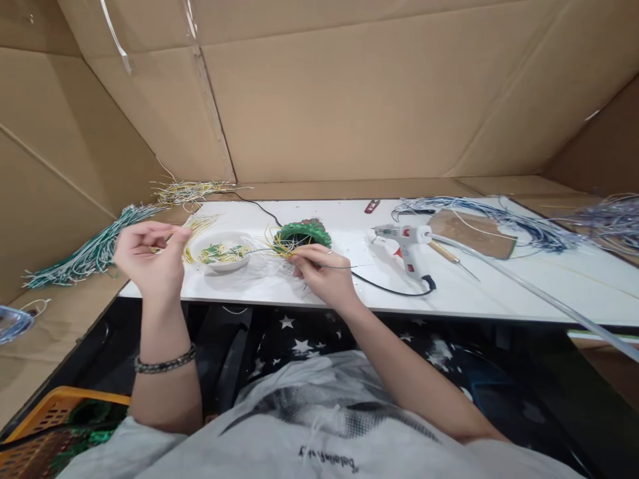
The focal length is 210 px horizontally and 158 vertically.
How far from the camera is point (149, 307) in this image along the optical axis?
20.3 cm

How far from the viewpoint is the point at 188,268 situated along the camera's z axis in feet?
1.165

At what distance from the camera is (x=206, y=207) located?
0.553 meters

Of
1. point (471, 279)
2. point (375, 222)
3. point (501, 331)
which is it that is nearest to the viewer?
point (471, 279)

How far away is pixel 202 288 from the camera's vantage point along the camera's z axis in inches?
12.58

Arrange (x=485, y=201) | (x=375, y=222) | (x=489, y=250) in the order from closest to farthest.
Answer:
(x=489, y=250)
(x=375, y=222)
(x=485, y=201)

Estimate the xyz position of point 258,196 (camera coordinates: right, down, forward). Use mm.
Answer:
(-191, -181, 624)

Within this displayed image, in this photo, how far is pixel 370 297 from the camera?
1.116ft

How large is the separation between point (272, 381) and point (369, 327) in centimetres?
22.6

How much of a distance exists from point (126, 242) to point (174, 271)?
66 millimetres

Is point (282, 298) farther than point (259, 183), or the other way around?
point (259, 183)

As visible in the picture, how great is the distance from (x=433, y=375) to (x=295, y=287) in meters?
0.206

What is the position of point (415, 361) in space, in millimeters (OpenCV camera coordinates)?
(106, 189, 278)

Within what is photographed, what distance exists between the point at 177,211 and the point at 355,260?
499mm

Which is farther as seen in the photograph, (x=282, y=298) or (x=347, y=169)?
(x=347, y=169)

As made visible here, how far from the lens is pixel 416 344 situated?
47.3 cm

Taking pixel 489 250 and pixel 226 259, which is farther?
pixel 489 250

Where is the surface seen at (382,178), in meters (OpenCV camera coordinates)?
(0.207, -0.280, 0.786)

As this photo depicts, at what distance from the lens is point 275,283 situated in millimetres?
345

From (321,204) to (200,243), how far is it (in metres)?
0.355

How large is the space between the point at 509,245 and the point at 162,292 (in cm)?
57.5

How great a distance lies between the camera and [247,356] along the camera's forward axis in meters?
0.492

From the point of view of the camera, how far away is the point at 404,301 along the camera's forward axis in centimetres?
34.0
